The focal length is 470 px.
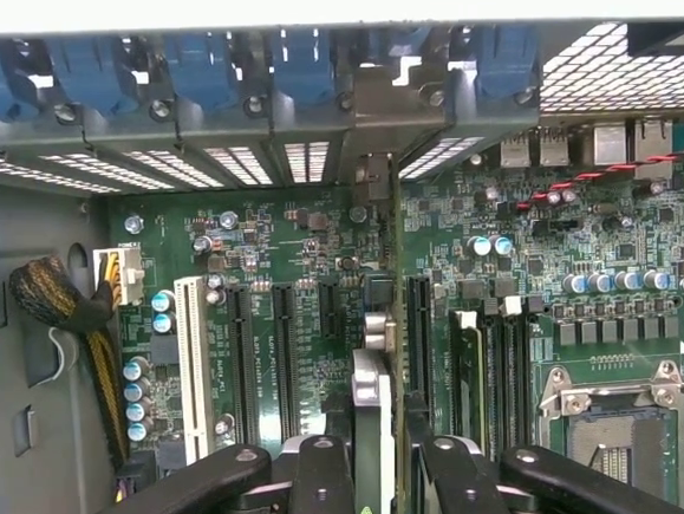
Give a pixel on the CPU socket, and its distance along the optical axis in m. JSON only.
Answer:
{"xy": [611, 421], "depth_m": 0.223}

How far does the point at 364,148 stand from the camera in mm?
132

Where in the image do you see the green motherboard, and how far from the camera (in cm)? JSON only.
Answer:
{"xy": [287, 239], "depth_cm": 21.3}

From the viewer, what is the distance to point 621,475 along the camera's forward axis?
0.740 feet

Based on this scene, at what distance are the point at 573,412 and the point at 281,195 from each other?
171 millimetres

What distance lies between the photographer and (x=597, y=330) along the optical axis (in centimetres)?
22.1

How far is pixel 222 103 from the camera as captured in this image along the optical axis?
0.10m

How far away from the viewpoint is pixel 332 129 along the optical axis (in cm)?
10.6

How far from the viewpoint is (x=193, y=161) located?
0.437ft

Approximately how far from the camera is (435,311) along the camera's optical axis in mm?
218

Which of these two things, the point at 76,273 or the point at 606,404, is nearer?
the point at 76,273

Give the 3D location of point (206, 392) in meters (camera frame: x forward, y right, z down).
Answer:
(0.205, -0.060, 0.060)

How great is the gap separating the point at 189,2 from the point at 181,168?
0.291 ft

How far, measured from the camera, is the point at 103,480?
200 millimetres

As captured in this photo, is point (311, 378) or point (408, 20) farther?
point (311, 378)

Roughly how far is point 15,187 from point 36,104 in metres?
0.07

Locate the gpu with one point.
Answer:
(371,408)

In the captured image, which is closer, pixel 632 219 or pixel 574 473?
pixel 574 473

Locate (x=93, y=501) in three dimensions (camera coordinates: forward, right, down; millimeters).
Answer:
(191, -103, 101)

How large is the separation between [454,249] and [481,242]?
0.01m
